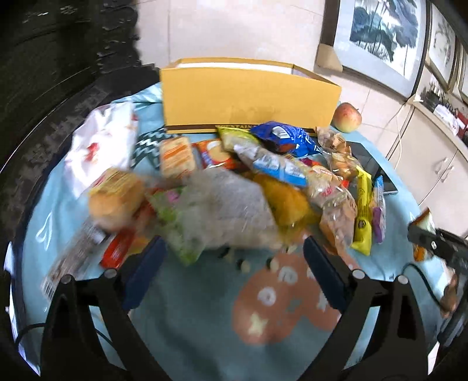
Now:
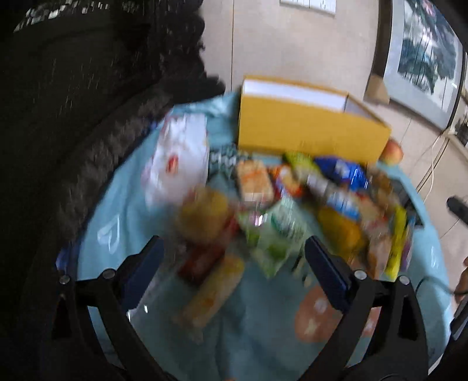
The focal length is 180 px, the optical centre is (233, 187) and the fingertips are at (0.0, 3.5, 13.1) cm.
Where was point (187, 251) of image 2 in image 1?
[106, 239]
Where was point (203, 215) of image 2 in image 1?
[106, 195]
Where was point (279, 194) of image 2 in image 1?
[204, 168]
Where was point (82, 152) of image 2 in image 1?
[20, 154]
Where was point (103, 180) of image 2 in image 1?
[38, 177]
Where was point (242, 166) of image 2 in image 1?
[166, 145]
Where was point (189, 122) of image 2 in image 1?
[115, 110]
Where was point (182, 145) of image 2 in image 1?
[104, 133]
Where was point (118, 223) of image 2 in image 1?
[51, 219]
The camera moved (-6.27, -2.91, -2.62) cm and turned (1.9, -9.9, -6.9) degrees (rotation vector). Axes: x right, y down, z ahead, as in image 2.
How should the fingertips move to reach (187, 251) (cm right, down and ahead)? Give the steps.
Match in image 1: (106, 239)
Lens distortion: too large to triangulate
Depth by eye ~ 20.0 cm
Right of the camera ~ -5.4 cm
Down from the camera ~ 7.7 cm
From the fingertips = (right, down, depth) - fingertips = (-5.4, 7.7, 20.0) - (0.0, 3.5, 13.1) = (-5.4, 4.2, 6.9) cm
Would closing now pinch that exact spot? no
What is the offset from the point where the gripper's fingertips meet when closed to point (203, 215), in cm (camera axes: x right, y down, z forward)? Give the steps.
Match in image 1: (106, 195)
Lens distortion: too large to triangulate
Depth by eye ~ 18.1 cm
Right of the camera = (x - centre x) * depth / focal length = (203 - 233) * 18.1 / 180 = -3.0 cm
Down from the camera = (y - centre y) * depth / focal length = (215 - 187) * 18.1 / 180 = 2.8 cm
From the fingertips = (right, down, depth) - fingertips = (-3.0, 2.8, 18.1) - (0.0, 3.5, 13.1) = (-3.0, -0.7, 5.0) cm
Would closing now pinch that exact spot? no
